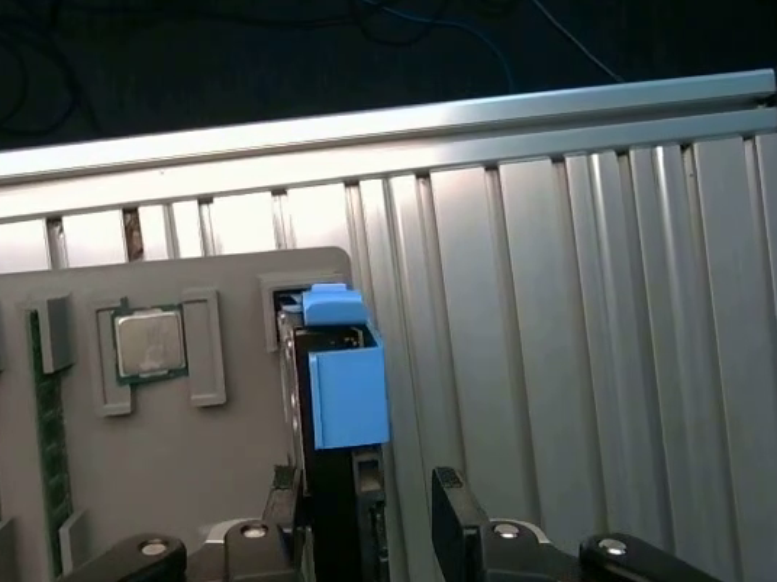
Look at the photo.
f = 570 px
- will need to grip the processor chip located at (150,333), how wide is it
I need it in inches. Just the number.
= 1.3
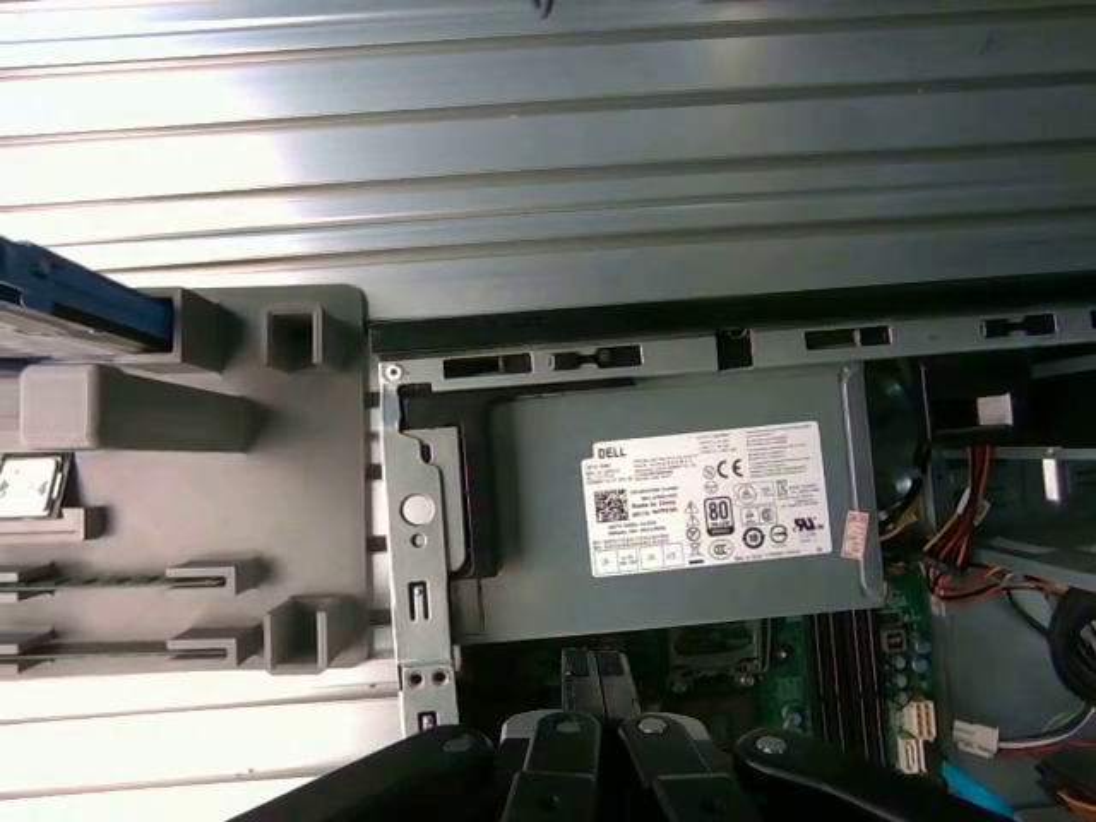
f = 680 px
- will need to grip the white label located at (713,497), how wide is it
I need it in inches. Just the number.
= 1.6
